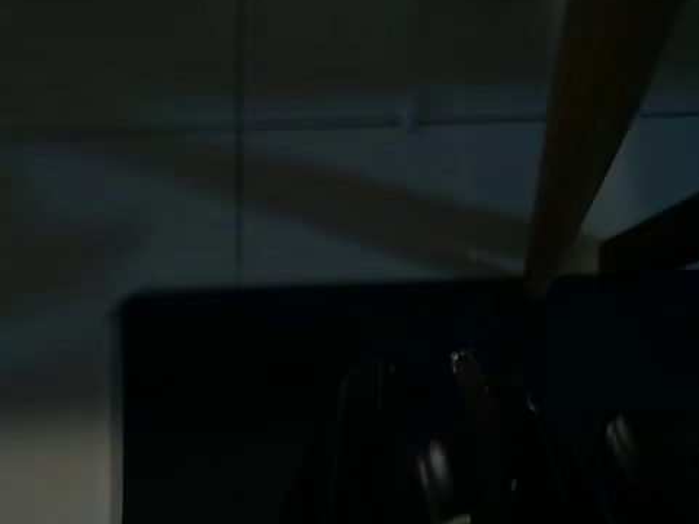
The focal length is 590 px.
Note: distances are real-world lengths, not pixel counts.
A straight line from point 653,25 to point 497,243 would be 0.444 m long.
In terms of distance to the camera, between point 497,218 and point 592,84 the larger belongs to point 497,218.
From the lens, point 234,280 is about 0.709 m away.
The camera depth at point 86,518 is 0.641 m.
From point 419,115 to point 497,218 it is 0.170 m.
